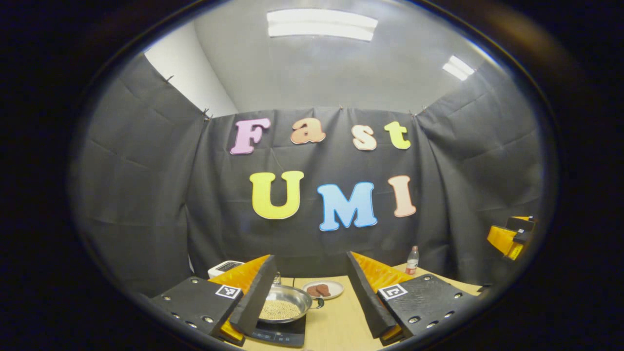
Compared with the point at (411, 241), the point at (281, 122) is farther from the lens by 13 inches.
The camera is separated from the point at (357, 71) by 72 inches.
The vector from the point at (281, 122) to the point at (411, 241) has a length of 57 inches.
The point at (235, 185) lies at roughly 38 inches from the camera.
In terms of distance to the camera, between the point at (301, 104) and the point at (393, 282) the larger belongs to the point at (301, 104).
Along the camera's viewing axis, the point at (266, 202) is 36 inches out.
